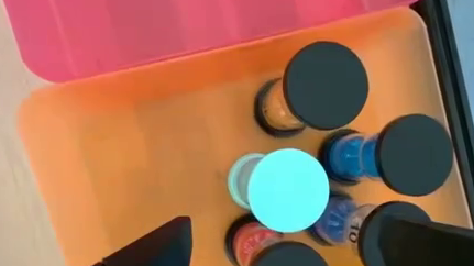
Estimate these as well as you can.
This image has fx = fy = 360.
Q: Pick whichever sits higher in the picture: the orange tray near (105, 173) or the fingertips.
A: The orange tray near (105, 173).
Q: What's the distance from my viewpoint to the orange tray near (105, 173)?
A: 26.3 cm.
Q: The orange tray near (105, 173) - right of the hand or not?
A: No.
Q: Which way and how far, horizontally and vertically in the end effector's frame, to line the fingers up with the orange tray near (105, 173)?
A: Left 12.3 cm, then down 3.7 cm.
